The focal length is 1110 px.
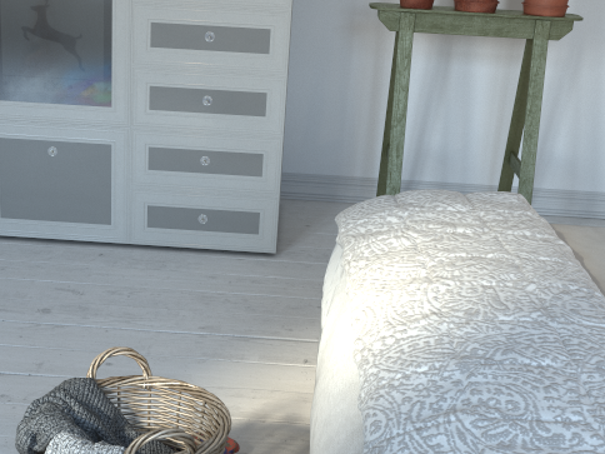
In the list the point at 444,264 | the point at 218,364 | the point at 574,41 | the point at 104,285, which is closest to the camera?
the point at 444,264

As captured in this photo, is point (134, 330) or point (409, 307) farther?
point (134, 330)

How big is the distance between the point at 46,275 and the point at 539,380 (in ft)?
7.22

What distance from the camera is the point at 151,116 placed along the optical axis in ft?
11.3

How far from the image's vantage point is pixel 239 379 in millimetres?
2697

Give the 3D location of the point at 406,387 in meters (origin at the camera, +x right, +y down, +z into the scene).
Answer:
(0.13, 0.20, 1.38)

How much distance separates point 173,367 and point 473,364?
1.45m

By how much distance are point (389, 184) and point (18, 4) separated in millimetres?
3017

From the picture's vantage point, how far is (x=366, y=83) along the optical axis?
4167mm

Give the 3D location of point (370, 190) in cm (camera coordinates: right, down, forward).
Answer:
(26, -13, 426)

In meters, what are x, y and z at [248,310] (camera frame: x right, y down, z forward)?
(-0.15, 0.24, 3.13)

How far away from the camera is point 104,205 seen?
3.54 metres

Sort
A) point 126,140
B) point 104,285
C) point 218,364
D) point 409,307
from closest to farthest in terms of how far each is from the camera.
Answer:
point 409,307, point 218,364, point 104,285, point 126,140

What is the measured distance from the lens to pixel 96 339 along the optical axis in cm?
286

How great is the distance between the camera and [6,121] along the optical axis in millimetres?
3455

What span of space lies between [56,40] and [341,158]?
2401 millimetres

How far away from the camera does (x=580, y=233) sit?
220cm

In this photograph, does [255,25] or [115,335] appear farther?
[255,25]

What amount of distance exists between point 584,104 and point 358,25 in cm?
88

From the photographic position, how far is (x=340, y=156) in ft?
13.9

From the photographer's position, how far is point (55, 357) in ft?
8.99

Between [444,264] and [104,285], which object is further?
[104,285]

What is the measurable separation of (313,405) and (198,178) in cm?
193
